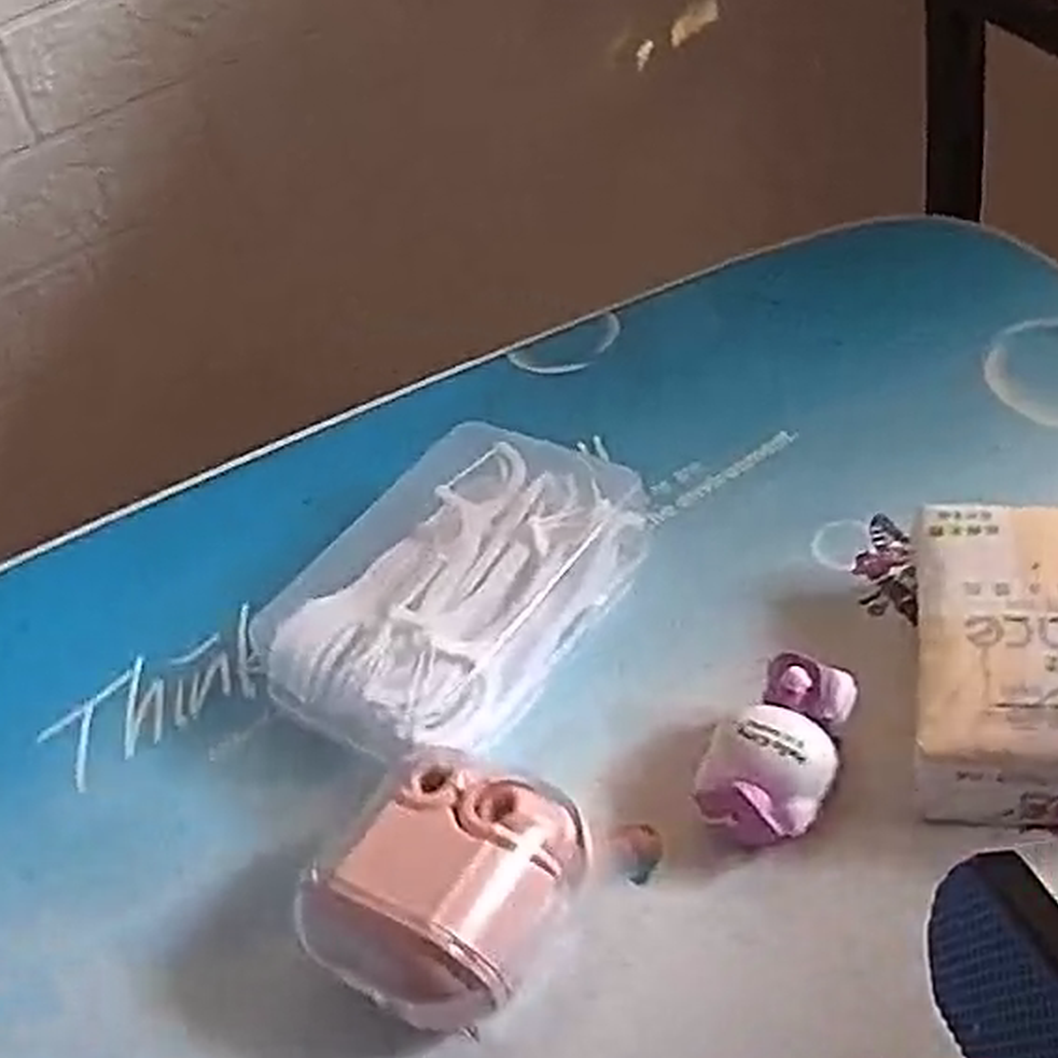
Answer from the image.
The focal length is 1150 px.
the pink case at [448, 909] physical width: 38mm
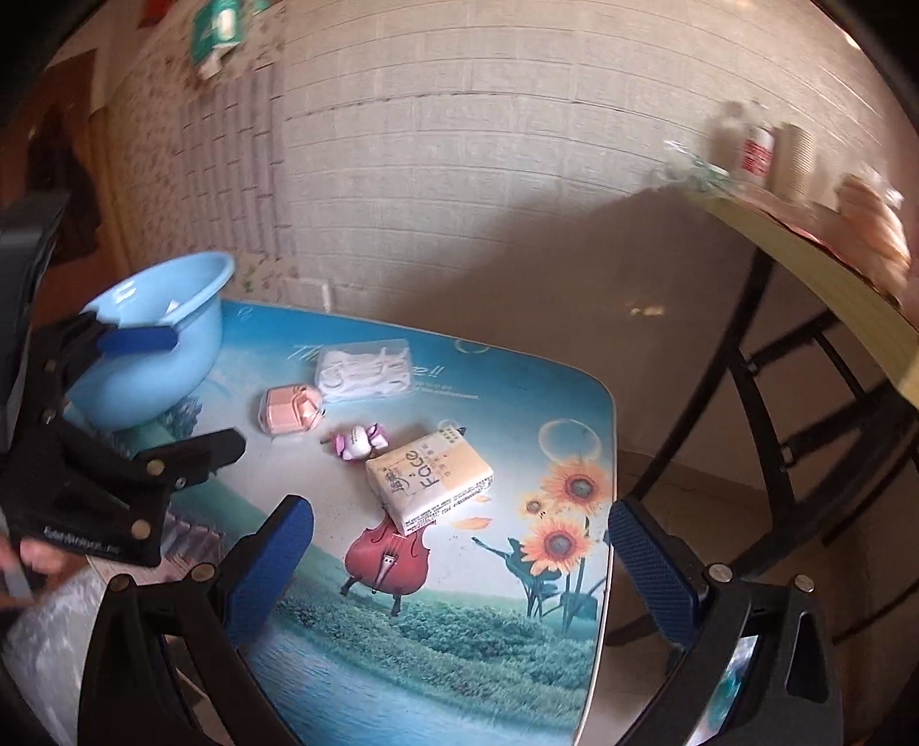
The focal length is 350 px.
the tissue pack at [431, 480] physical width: 65mm
